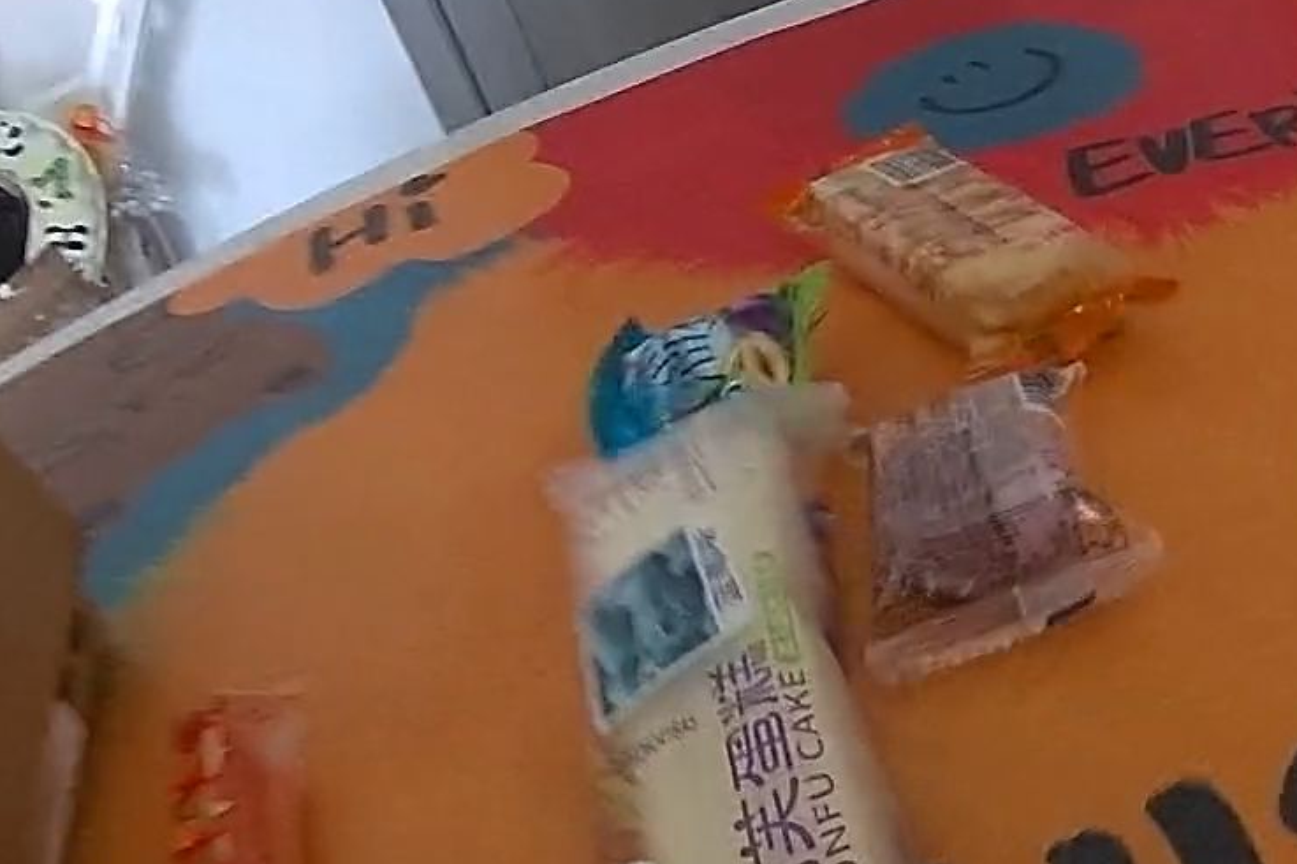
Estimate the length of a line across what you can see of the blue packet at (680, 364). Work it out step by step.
True span ≈ 5.7 cm
Endpoints: (586, 402), (826, 307)
Span in the image = √((826 - 586)² + (402 - 307)²) = 258 px
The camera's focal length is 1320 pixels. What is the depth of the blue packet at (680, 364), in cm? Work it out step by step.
Distance from the camera = focal length · true span / span in the image = 1320 · 5.7 / 258 = 29.2 cm
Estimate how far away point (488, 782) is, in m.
0.248
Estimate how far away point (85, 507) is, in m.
0.390
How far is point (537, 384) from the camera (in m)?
0.341
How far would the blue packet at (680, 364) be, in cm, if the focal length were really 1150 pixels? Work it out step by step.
Distance from the camera = focal length · true span / span in the image = 1150 · 5.7 / 258 = 25.4 cm
